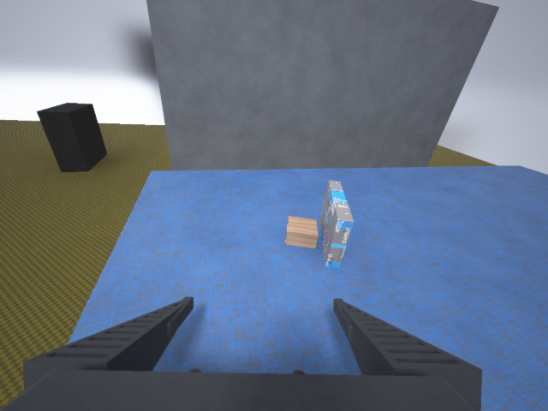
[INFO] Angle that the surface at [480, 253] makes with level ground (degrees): 0 degrees
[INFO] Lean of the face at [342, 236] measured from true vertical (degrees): 0 degrees
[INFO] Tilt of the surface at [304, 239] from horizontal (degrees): 90 degrees
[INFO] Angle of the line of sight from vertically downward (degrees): 60 degrees
